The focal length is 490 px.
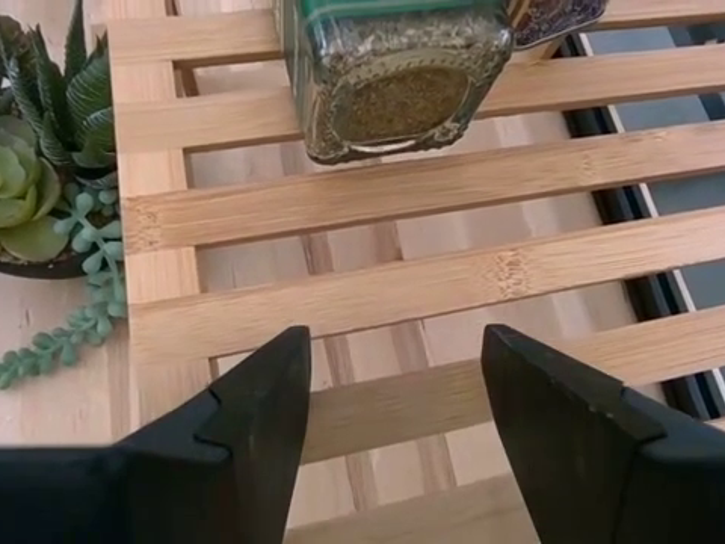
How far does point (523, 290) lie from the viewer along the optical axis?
4.85 inches

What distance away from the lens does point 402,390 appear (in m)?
0.112

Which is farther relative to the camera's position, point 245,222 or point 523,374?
point 245,222

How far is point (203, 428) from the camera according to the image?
6.2 centimetres

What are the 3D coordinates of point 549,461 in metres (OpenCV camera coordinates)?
(0.030, 0.031, 0.081)

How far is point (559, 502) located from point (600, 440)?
0.017m

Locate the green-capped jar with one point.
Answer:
(390,68)

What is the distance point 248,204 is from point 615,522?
0.315 feet

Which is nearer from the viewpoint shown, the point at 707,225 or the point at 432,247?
the point at 707,225

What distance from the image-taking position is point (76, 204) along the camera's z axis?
0.710 ft

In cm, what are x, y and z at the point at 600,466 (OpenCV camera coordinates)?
(3.2, 2.6, 6.7)

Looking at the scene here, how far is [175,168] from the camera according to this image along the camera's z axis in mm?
120

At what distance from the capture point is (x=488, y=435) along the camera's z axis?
0.276 m

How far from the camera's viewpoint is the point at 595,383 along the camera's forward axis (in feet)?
0.254

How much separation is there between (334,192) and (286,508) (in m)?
0.073

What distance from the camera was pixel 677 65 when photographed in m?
0.149

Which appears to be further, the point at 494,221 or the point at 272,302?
the point at 494,221

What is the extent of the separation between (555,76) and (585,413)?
0.107m
